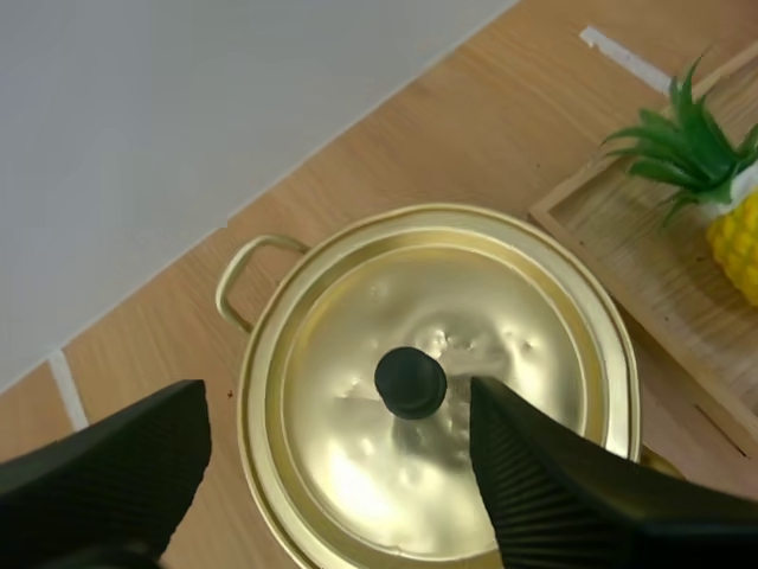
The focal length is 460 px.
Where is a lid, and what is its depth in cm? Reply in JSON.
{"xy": [359, 485], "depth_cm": 19.4}
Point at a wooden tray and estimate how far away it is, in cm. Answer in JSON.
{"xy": [661, 275], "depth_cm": 24.9}
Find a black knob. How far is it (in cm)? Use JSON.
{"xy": [409, 378], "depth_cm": 17.3}
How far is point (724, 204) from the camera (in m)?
0.206
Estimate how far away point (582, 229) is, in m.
0.269
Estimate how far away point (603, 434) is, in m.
0.174
